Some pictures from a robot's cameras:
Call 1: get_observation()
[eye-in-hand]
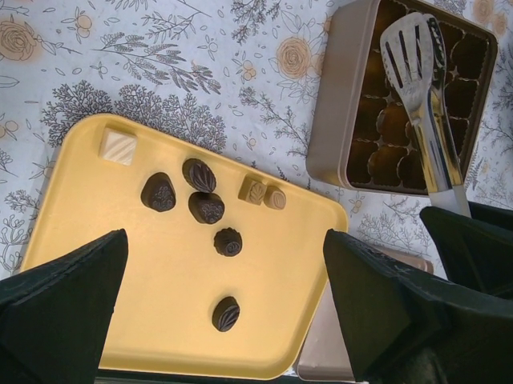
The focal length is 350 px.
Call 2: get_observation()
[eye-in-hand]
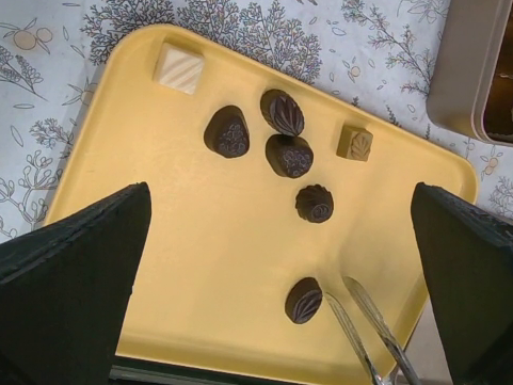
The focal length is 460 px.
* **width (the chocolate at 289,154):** 3.3 centimeters
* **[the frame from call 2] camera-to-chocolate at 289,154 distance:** 31.5 centimeters
